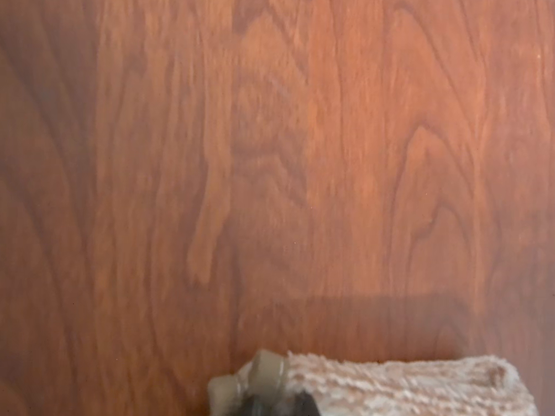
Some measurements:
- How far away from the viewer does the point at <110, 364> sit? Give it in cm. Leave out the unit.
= 8.8
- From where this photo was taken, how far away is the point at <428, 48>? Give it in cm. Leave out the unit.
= 13.6
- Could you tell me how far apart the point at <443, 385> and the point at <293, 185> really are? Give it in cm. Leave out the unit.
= 7.4
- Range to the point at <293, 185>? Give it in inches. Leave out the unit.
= 4.3
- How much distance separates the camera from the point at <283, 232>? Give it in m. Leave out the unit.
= 0.109
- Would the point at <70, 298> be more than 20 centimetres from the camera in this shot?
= No
